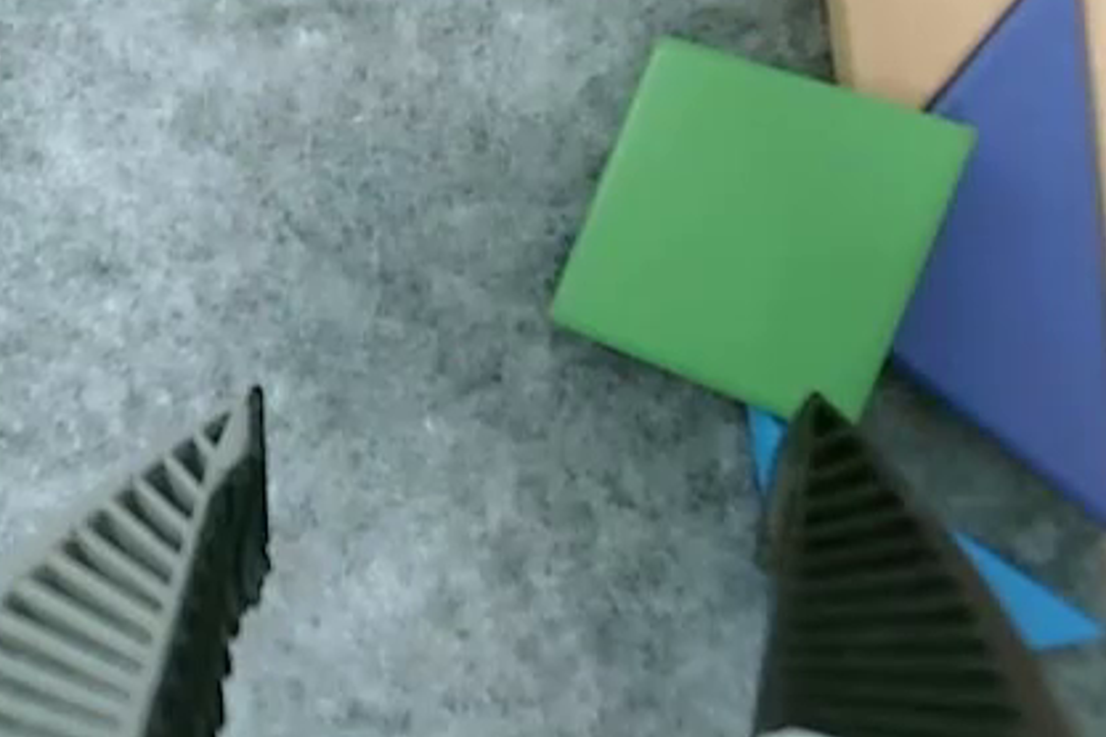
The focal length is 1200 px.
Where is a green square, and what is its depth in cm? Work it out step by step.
Location: (767, 205)
Opposite edges: (609, 165), (914, 288)
Span in the image = sqrt((914 - 609)**2 + (288 - 165)**2) = 329 px
Real span ~ 3.4 cm
Depth = focal length * real span / span in the image = 1200 * 3.4 / 329 = 12.4 cm
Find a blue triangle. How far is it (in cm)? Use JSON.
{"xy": [1003, 335], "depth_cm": 13.4}
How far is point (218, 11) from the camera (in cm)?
14.6
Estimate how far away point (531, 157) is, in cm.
14.4
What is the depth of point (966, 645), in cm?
9.5
